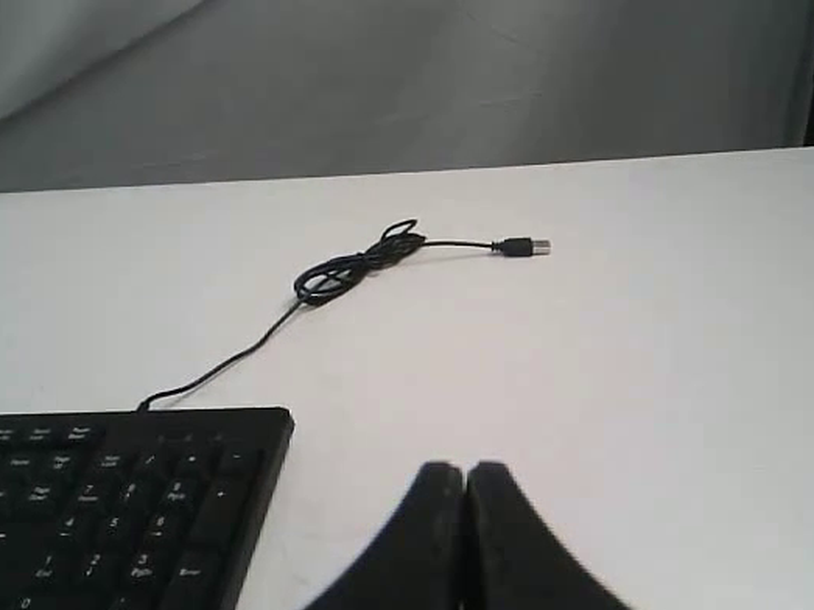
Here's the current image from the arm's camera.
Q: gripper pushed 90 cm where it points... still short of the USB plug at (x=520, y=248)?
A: Nope
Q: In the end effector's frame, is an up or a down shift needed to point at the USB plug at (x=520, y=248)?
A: Down
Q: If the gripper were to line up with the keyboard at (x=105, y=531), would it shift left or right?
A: Left
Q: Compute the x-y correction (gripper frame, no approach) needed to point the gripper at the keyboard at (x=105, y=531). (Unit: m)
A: 0.133 m left; 0.098 m down
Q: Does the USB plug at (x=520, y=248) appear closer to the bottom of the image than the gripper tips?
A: Nope
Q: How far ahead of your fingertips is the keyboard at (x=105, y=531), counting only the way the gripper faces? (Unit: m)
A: Around 0.154 m
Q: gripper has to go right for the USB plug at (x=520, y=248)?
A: Yep
